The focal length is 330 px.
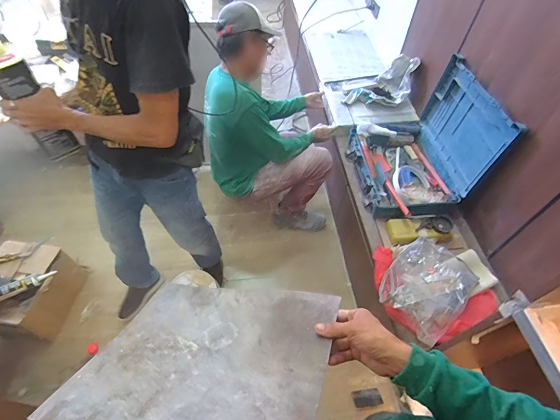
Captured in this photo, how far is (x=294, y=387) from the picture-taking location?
450 millimetres

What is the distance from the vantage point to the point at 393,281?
115.3 centimetres

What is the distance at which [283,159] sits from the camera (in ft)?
4.688

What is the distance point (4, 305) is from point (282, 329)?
4.394 ft

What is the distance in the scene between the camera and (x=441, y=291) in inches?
44.70

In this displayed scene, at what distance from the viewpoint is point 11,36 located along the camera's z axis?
73.78 inches

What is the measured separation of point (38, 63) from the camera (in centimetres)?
197.6

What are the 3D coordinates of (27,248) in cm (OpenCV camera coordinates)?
(-112.3, 17.0, 139.0)

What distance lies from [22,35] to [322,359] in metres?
2.527

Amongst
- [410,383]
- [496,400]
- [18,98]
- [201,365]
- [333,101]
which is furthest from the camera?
[333,101]

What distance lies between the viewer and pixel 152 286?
1.486 metres

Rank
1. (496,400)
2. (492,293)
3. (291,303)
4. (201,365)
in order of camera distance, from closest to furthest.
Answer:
(496,400), (201,365), (291,303), (492,293)

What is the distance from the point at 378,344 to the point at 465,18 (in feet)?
4.246

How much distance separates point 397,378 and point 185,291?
0.437 metres

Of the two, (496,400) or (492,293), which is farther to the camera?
(492,293)

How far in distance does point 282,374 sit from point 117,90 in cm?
62.7

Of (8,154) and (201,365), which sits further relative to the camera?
(8,154)

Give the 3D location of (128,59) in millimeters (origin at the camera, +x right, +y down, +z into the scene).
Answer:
(-278, -275, 582)

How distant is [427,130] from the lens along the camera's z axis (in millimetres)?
1572

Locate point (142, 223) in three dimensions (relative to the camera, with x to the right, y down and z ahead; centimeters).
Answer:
(-61.0, 5.9, 141.4)

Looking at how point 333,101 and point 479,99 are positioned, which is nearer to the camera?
point 479,99

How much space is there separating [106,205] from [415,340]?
1.107 m

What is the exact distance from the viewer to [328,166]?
4.761 feet
